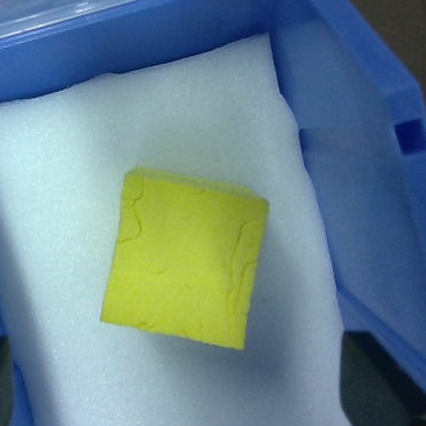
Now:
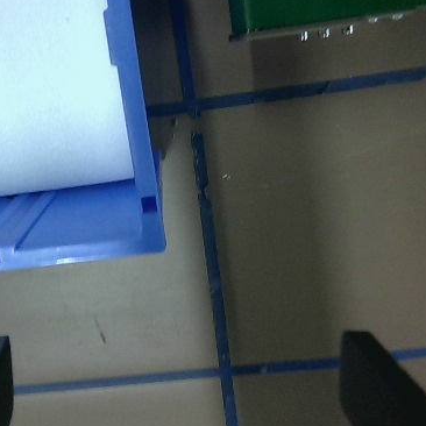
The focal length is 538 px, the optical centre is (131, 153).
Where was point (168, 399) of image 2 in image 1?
out of view
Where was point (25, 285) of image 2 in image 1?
out of view
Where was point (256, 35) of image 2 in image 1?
out of view
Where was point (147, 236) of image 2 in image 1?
out of view
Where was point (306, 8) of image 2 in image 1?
out of view
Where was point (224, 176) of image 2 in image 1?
out of view
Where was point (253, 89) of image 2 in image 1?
out of view
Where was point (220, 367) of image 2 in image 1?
out of view
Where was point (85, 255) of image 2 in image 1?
out of view
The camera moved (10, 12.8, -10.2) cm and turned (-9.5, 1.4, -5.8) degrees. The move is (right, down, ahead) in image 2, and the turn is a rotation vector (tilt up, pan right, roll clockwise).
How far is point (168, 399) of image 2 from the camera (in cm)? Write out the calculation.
Same point in image 1: out of view, so can't triangulate
Estimated depth ≈ 47.7 cm
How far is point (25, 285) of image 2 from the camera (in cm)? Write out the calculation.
Same point in image 1: out of view, so can't triangulate
Estimated depth ≈ 46.2 cm
